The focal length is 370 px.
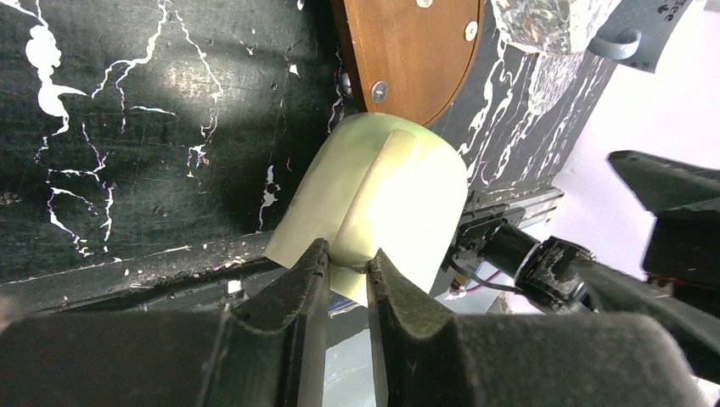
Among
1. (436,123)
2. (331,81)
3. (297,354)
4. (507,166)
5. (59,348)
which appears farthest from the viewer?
(507,166)

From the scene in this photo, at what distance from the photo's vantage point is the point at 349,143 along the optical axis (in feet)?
0.540

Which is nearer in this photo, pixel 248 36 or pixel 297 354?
pixel 297 354

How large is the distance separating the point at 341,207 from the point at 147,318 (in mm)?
125

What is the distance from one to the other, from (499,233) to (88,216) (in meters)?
0.465

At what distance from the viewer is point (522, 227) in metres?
0.633

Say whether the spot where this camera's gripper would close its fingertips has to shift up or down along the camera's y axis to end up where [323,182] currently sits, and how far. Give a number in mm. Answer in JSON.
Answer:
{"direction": "up", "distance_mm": 28}

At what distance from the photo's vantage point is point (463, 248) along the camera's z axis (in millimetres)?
459

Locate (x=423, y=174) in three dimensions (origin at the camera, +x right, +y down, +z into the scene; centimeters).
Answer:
(3.1, -1.5, 16.4)

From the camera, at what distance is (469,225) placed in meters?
0.455

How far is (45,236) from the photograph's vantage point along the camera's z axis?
143mm

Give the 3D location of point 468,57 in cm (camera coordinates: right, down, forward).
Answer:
(7.2, -9.4, 22.8)

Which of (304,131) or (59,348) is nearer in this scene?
(59,348)

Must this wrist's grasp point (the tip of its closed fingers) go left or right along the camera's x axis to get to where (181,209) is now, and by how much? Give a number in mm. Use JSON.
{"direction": "left", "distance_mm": 81}

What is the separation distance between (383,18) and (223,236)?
139 millimetres

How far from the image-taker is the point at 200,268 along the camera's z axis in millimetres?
210

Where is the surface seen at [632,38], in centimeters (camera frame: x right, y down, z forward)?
(23.9, -14.4, 31.0)

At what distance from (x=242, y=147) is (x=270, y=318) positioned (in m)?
0.129

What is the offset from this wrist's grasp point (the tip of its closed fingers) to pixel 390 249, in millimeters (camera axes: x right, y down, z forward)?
(18, 0, 6)

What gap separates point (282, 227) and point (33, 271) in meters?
0.100

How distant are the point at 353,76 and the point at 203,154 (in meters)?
0.081

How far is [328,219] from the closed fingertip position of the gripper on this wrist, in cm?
1.7

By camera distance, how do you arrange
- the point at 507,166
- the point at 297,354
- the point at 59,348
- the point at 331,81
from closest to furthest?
the point at 59,348 < the point at 297,354 < the point at 331,81 < the point at 507,166

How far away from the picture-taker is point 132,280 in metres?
0.186

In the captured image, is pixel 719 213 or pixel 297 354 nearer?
pixel 297 354

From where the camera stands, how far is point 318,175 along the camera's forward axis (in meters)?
0.167

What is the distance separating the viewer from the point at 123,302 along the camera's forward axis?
0.187m
